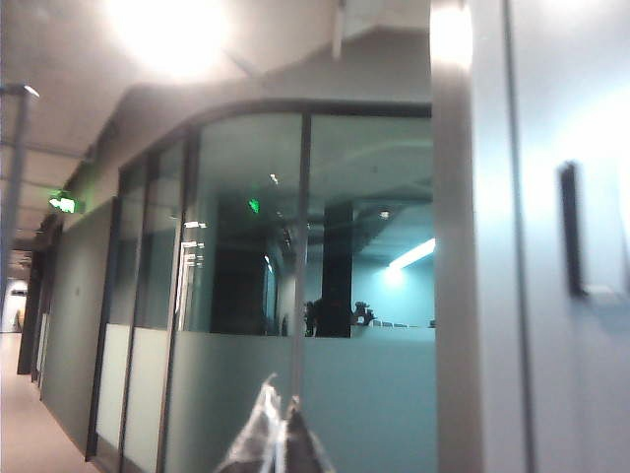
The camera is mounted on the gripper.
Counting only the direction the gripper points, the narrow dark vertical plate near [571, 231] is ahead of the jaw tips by 0.180 metres.
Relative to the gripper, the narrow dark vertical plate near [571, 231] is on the right.
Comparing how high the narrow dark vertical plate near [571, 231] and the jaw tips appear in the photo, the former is higher.
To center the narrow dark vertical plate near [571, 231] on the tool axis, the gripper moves 0.160 metres right and 0.051 metres down.
